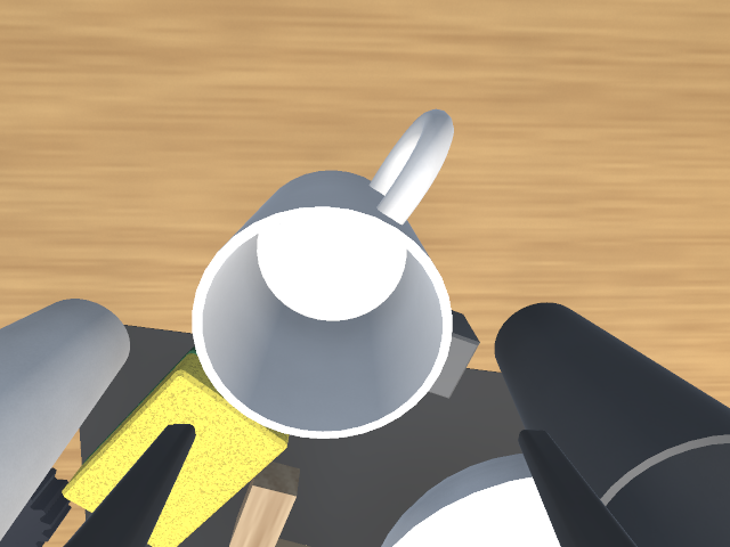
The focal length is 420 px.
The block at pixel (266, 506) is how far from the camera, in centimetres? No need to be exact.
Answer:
About 24 cm from the camera.
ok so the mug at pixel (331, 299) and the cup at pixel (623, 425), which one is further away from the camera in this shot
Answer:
The mug is farther.
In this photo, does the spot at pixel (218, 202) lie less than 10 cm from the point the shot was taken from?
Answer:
Nope
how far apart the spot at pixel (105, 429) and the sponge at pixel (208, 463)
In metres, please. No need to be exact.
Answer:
0.07 m or so.
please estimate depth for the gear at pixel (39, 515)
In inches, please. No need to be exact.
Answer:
It's about 9 in away.
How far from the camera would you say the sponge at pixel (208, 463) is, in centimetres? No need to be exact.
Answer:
It's roughly 22 cm from the lens.
